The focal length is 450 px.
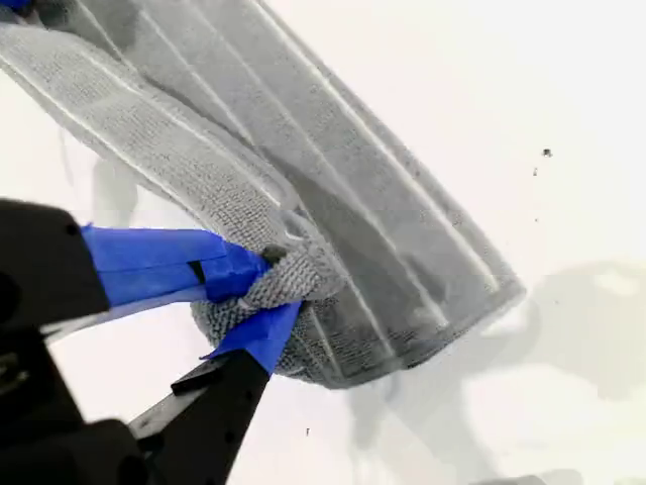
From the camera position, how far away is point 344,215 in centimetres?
21.9

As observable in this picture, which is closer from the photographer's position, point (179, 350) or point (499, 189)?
point (499, 189)

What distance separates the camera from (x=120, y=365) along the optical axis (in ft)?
1.104

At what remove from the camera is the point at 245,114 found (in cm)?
24.9

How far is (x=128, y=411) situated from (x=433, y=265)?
0.263 m

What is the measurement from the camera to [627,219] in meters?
0.183

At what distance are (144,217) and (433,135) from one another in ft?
0.662

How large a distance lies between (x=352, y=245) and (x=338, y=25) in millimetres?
110

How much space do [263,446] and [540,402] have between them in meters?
0.171

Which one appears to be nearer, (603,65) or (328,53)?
(603,65)

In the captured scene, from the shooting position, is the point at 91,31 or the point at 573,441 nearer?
the point at 573,441

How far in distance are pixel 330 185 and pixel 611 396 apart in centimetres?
15.4

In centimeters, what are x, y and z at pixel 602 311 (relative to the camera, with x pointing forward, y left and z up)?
(19.2, -11.5, -2.9)

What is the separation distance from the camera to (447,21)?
204mm

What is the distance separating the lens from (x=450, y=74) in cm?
20.7

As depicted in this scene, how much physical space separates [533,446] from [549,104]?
6.06 inches

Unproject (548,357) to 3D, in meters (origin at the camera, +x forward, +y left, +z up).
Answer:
(0.205, -0.099, -0.052)

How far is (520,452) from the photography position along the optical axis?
8.56 inches

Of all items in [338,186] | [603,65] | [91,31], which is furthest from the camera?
[91,31]

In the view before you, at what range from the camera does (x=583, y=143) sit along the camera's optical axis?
18.6cm

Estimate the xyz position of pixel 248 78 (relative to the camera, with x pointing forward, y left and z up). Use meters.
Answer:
(0.248, 0.042, 0.089)

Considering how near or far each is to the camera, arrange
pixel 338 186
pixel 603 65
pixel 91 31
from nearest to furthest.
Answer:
pixel 603 65, pixel 338 186, pixel 91 31

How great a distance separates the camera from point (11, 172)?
382 mm
